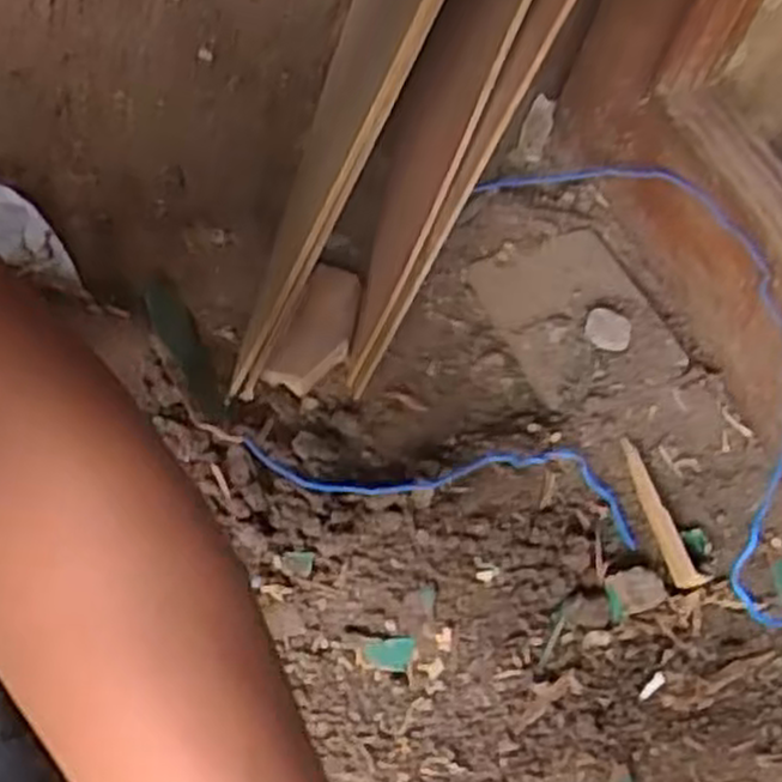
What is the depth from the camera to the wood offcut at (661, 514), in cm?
47.7
